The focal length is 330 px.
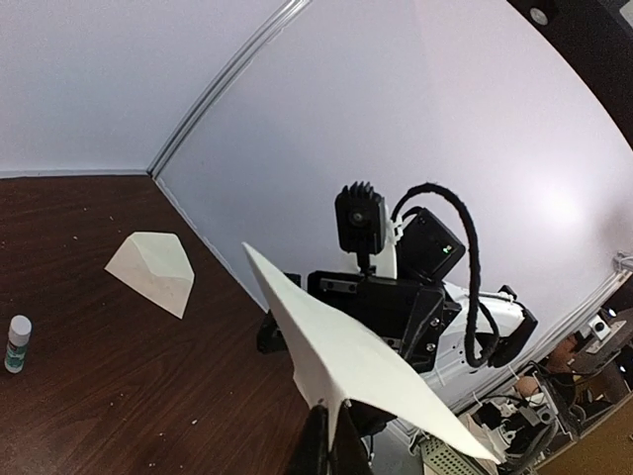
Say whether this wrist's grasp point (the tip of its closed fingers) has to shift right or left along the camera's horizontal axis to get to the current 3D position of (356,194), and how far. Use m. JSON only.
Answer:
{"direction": "right", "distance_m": 0.021}

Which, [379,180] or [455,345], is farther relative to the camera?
[379,180]

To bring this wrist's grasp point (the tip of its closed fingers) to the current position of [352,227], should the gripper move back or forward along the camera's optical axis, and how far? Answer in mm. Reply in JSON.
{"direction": "forward", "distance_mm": 157}

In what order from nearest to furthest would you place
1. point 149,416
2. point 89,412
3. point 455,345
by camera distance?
point 89,412 < point 149,416 < point 455,345

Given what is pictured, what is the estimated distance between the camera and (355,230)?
25.0 cm

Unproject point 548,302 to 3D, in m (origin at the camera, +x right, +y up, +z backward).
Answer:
(0.530, -0.130, -0.664)

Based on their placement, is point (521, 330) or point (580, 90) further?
point (580, 90)

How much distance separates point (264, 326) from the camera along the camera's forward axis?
8.95 inches

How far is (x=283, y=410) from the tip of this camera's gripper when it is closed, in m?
0.531

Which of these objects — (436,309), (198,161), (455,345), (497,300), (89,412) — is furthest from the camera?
(198,161)

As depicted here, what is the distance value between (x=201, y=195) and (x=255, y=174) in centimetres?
16.5

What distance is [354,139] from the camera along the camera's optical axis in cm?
71.1

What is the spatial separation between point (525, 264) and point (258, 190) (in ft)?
2.134

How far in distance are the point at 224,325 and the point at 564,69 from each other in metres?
0.945

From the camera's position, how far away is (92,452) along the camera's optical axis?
26.3 cm

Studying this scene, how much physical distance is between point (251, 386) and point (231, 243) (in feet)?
1.263

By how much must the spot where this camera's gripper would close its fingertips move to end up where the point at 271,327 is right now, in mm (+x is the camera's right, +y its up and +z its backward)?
(-39, -4, -139)

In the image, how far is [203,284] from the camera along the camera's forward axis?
0.654 m

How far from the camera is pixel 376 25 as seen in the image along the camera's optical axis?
654mm

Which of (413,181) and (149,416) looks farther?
(413,181)

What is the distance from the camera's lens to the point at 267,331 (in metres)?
0.229

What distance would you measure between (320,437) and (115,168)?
0.835m

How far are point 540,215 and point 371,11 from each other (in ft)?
2.012

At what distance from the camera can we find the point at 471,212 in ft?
2.229

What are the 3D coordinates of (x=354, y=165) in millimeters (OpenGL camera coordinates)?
(65, 181, -721)

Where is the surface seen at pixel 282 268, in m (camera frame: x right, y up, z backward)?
(-0.103, -0.051, -0.797)

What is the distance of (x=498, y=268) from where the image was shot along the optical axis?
68.4 cm
